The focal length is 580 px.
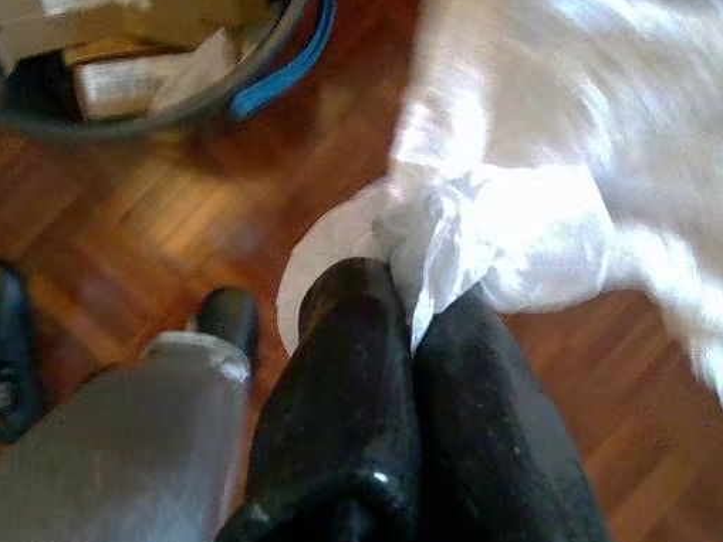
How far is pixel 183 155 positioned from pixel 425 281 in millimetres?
599

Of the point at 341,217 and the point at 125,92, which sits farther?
the point at 125,92

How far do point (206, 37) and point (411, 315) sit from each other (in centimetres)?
45.5

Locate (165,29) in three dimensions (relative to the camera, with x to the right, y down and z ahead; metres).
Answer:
(-0.164, -0.202, 0.462)

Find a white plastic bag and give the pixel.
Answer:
(588,176)

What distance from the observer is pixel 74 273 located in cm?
63.6

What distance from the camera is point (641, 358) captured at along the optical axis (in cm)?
70.2

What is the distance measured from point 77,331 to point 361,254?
0.644 m

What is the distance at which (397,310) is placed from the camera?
0.068m

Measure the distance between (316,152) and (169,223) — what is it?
0.184 m

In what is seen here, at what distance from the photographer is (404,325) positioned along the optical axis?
6.7cm

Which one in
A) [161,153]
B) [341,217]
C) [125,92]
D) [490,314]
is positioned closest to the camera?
[490,314]

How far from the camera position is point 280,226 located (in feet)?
2.093

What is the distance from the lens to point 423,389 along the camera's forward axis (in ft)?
0.206

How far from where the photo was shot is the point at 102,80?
1.450ft

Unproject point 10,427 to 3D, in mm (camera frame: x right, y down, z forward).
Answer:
(-371, 166, 608)

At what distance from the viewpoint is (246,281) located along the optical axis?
0.649 m

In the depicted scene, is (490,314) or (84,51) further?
(84,51)

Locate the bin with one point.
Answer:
[291, 6]
